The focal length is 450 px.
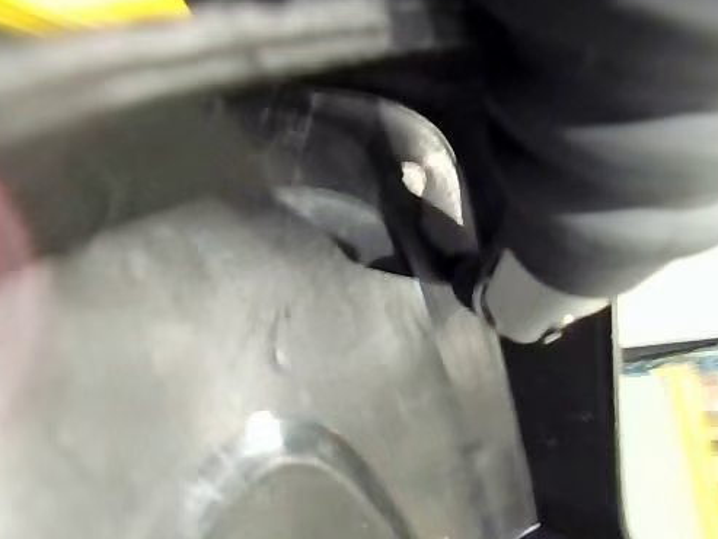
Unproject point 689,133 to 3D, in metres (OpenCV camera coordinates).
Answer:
(0.033, -0.014, 0.044)

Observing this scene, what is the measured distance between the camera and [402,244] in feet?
0.393

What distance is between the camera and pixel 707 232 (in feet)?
0.169

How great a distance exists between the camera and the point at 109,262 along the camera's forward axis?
9.4 cm

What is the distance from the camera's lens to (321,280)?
126 millimetres

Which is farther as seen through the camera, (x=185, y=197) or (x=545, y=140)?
(x=185, y=197)

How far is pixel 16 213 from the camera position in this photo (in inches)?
3.11

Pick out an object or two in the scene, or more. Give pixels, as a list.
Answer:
- shell (283,410)

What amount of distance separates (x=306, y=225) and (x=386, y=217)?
0.022 m

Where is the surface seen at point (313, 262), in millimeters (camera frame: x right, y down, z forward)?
(-12, -2, 125)

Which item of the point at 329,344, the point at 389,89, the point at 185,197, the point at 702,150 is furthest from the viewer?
the point at 329,344

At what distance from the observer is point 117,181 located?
8.6cm

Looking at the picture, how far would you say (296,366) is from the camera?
136 millimetres

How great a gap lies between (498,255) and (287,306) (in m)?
0.065

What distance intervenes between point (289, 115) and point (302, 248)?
0.034 meters

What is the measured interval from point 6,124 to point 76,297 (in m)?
0.033

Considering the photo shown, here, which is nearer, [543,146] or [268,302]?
[543,146]

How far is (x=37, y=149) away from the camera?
0.071 metres
